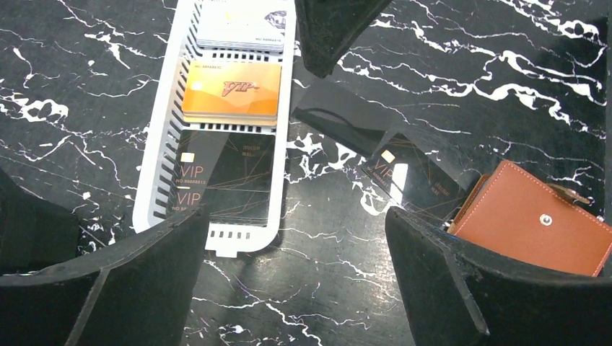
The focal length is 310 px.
Sharing only one half of the picture, right or left, which half would mostly show the dark card at (400, 169)? right
If the hand sits mid-frame, which side of it, right or left, has less room to spare because of the dark card at (400, 169)? right
Which way should the wrist camera pan, right or left, to bring the brown card holder at (517, 218) to the middle of the image? right
